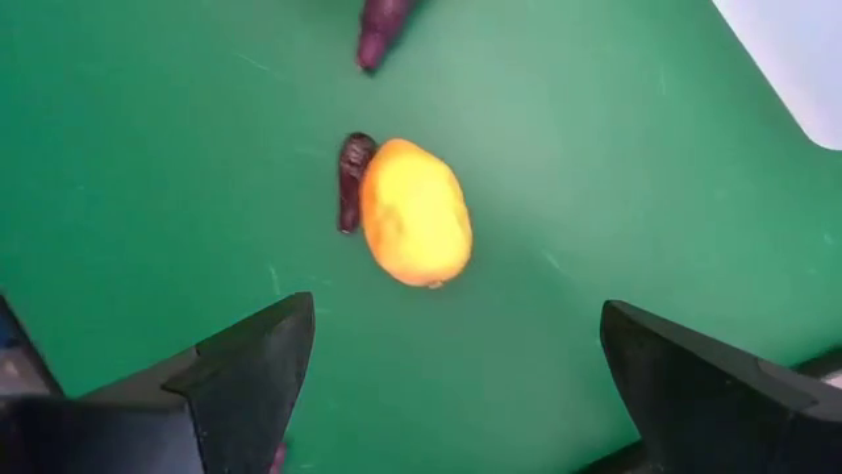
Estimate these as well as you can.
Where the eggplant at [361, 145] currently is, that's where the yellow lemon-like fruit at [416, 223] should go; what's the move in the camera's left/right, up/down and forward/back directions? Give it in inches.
1.3 in to the left, 1.8 in up, 1.5 in forward
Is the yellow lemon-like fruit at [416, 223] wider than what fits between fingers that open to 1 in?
yes
